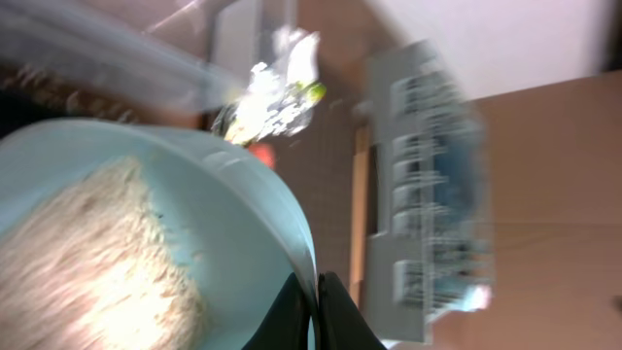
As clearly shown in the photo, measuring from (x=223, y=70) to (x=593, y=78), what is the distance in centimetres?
107.6

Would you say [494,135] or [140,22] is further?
[494,135]

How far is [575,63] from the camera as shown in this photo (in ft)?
2.779

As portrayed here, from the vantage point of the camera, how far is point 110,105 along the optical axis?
225 millimetres

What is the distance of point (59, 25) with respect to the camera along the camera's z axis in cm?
20.1

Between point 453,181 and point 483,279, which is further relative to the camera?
point 483,279

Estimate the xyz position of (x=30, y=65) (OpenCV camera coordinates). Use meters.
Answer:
(-0.172, -0.067, 0.190)

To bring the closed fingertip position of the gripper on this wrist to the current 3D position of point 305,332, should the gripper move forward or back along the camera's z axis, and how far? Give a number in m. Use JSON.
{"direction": "back", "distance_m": 0.031}

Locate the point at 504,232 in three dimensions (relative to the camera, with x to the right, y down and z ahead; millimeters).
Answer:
(584, 174, 956)

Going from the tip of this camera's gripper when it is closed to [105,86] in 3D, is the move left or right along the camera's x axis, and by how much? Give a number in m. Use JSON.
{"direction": "left", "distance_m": 0.146}

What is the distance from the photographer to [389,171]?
0.497 m

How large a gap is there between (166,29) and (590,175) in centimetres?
106.6

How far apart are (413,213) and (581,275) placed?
2.323ft

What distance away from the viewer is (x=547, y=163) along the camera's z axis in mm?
915

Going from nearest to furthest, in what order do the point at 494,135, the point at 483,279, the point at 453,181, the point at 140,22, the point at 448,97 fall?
1. the point at 140,22
2. the point at 453,181
3. the point at 448,97
4. the point at 483,279
5. the point at 494,135

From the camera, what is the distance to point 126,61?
0.744 ft

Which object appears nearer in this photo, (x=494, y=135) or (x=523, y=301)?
(x=523, y=301)

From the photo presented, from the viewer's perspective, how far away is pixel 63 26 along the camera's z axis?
0.203m

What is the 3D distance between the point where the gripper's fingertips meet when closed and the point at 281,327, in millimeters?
34

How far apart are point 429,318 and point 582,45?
789mm

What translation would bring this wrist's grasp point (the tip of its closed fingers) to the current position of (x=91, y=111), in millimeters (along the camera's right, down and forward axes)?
(-152, -78, 120)

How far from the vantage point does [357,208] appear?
1.591 feet

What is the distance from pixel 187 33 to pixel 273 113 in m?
0.103

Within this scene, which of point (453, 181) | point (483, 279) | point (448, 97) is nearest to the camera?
point (453, 181)

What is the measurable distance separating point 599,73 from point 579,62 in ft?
0.297

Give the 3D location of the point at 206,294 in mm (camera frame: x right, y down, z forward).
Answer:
(-37, 41, 108)

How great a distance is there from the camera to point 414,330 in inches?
17.11
